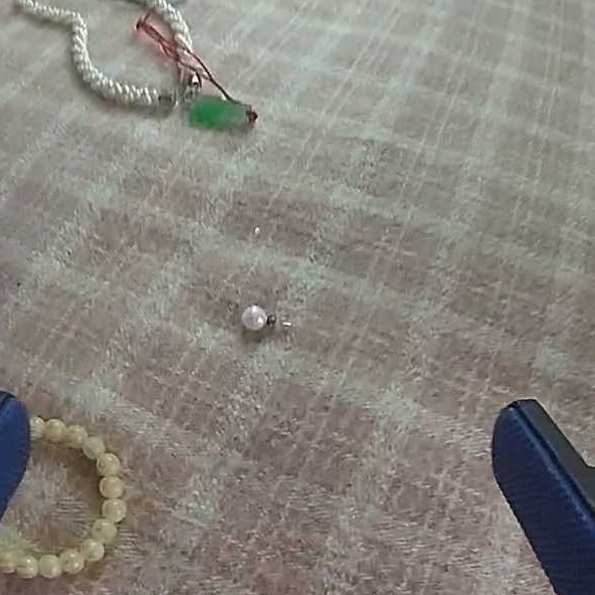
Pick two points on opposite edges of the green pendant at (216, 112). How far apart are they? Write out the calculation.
Actual span ≈ 3.3 cm
Edges: (188, 109), (255, 117)
Span in pixels = √((255 − 188)² + (117 − 109)²) = 67 px
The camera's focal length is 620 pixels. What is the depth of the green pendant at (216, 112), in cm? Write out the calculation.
Depth = focal length × actual span ÷ span in pixels = 620 × 3.3 ÷ 67 = 30.5 cm
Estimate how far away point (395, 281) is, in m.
0.227
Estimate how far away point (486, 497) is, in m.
0.175
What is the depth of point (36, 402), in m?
0.200
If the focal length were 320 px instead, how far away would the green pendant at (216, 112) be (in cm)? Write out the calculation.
Depth = focal length × actual span ÷ span in pixels = 320 × 3.3 ÷ 67 = 15.8 cm
